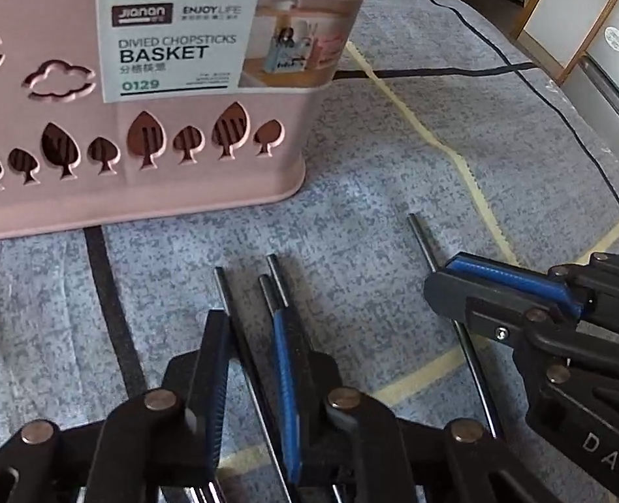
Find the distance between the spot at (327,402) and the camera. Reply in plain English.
The spot at (327,402) is at a depth of 8.2 cm.
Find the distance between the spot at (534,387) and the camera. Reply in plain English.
The spot at (534,387) is at a depth of 9.4 cm.
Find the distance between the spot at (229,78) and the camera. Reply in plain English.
The spot at (229,78) is at a depth of 10.2 cm.
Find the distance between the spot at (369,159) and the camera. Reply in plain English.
The spot at (369,159) is at a depth of 18.0 cm.
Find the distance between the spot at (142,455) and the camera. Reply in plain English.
The spot at (142,455) is at a depth of 6.0 cm.
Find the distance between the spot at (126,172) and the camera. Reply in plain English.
The spot at (126,172) is at a depth of 12.1 cm.
